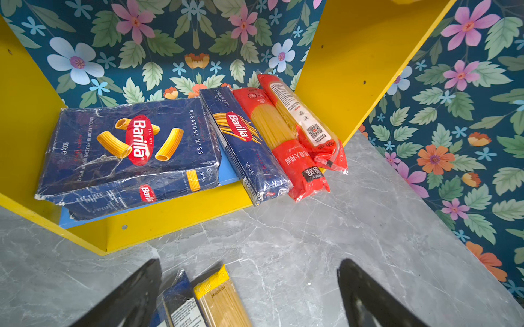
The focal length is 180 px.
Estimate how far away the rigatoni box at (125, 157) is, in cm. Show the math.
Physical size ≈ 15.3 cm
Edge pixels: (121, 105), (130, 207)
Apparent size = √((130 − 121)² + (207 − 105)²) = 102 px
Distance = focal length × physical size ÷ apparent size = 180 × 15.3 ÷ 102 = 27.0 cm
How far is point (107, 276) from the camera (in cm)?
33.2
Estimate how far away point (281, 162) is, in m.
0.319
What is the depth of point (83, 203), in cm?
20.8
